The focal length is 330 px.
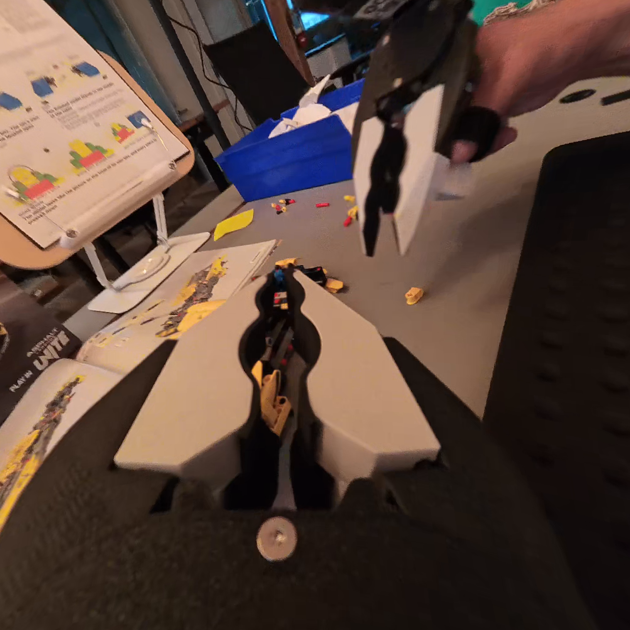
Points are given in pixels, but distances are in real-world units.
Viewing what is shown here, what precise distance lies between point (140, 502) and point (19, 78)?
0.64 m

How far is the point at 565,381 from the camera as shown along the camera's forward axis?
0.17 meters

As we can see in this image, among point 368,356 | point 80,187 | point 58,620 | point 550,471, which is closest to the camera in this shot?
point 58,620

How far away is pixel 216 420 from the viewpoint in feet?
0.23

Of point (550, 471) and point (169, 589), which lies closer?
point (169, 589)

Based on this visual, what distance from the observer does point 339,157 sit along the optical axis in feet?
1.70

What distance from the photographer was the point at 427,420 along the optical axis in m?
0.07

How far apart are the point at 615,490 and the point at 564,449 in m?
0.02

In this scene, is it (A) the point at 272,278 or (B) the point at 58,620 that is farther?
(A) the point at 272,278

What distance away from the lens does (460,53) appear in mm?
196

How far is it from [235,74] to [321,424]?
1572 millimetres

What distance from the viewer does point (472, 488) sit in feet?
0.21

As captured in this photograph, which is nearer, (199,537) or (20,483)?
(199,537)

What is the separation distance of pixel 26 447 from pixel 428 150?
1.420ft

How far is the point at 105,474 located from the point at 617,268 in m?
0.27

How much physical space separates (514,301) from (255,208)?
51.6 centimetres

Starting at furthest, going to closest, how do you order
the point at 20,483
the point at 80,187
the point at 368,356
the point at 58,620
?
the point at 80,187, the point at 20,483, the point at 368,356, the point at 58,620

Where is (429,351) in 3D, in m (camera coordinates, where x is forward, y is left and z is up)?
(0.240, -0.077, -0.025)

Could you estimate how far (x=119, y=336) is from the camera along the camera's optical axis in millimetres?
404

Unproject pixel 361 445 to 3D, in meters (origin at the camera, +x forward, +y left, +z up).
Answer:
(0.069, -0.009, -0.026)

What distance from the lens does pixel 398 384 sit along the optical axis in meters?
0.08

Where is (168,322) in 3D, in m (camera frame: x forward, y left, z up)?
(0.400, 0.183, -0.009)

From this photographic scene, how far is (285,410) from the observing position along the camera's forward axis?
23.0cm
